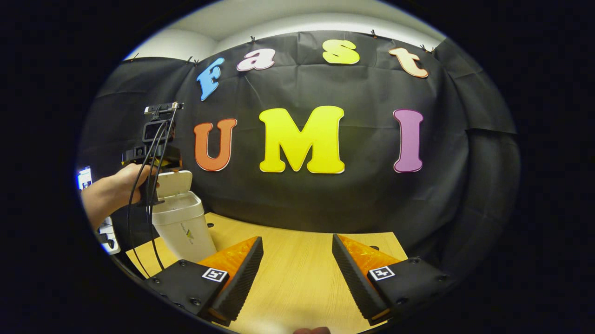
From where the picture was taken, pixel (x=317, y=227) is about 652 millimetres away.
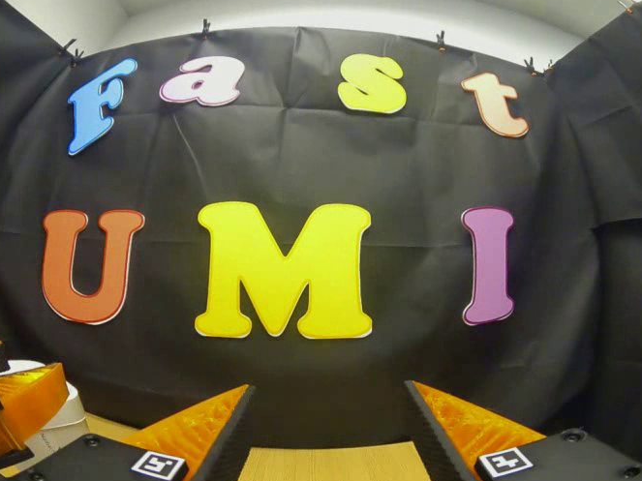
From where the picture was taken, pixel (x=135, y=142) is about 624 millimetres away.
